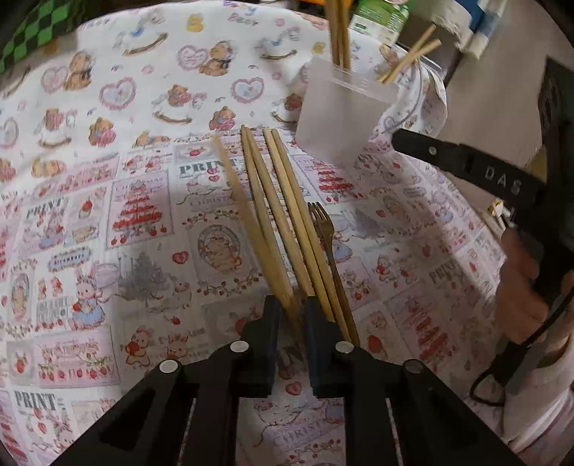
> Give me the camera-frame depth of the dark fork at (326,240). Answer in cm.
17.1 cm
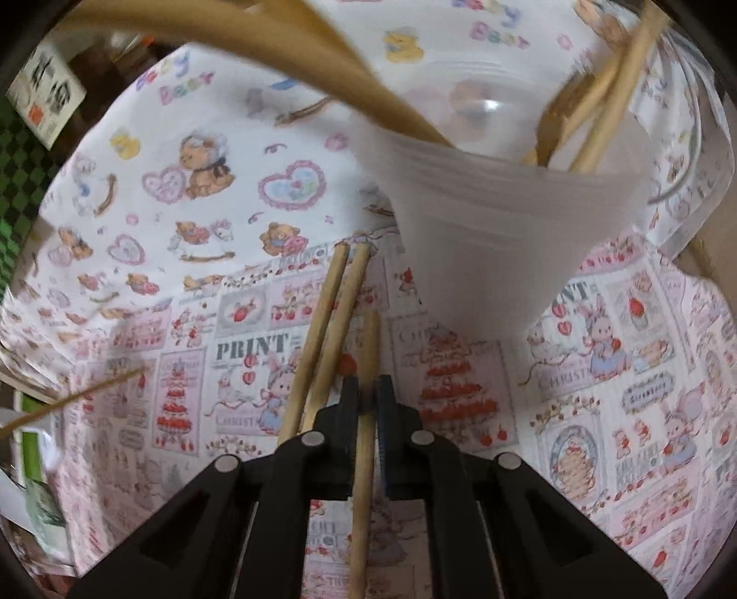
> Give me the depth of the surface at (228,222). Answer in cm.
13.2 cm
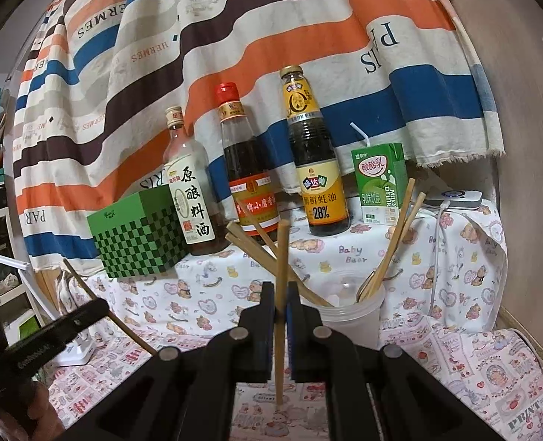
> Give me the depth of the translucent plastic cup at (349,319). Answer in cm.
20.6 cm
